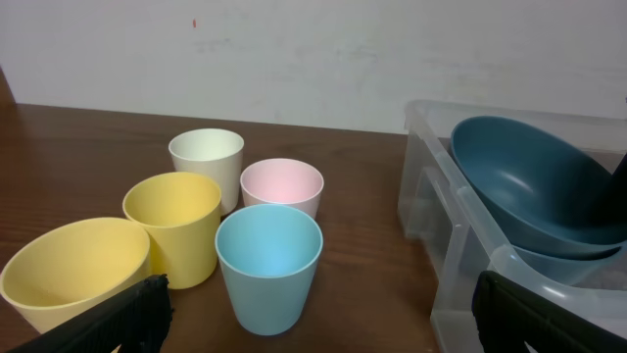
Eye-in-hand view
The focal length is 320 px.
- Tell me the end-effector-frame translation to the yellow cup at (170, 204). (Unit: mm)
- Left by 143 millimetres, then down by 90 millimetres, then forward by 199 millimetres.
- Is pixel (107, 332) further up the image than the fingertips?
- No.
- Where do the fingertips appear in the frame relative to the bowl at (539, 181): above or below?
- Below.
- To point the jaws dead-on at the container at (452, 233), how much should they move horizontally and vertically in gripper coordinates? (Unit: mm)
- Right by 101 millimetres, then down by 68 millimetres.
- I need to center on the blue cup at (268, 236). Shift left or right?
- Left.
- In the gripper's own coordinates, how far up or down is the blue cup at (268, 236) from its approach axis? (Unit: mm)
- Down by 97 millimetres.
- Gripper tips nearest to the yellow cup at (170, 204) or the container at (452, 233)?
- The container.
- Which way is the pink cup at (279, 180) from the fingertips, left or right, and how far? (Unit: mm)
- Left by 42 millimetres.
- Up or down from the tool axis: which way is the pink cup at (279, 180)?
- Down.
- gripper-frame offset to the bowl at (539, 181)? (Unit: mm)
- Right by 244 millimetres, then down by 84 millimetres, then forward by 237 millimetres.
